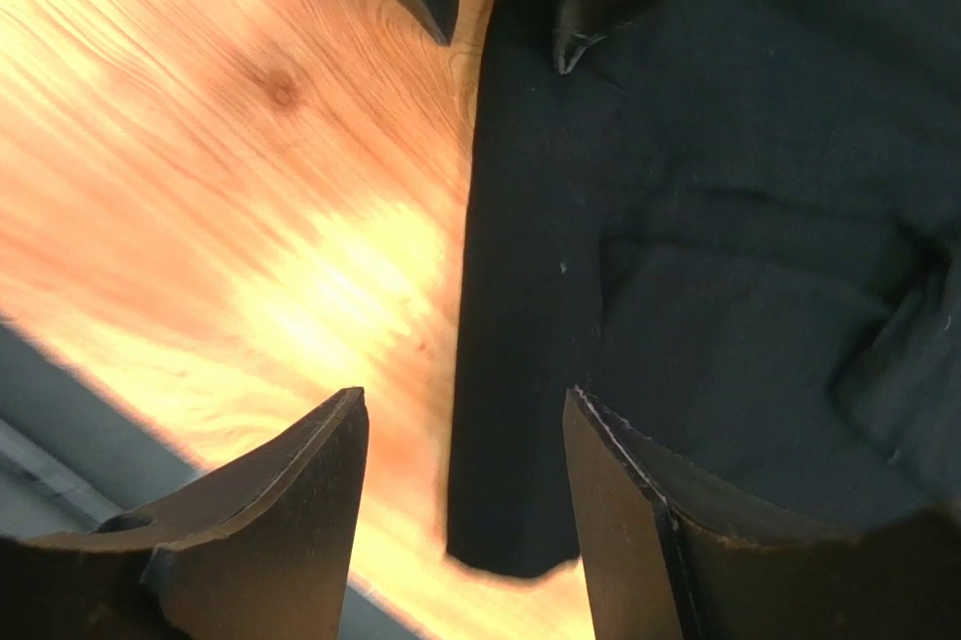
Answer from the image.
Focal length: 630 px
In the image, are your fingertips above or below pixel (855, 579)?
above
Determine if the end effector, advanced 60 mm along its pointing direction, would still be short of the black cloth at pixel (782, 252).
yes
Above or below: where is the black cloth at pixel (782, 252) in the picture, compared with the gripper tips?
above
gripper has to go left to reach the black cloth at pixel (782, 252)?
no
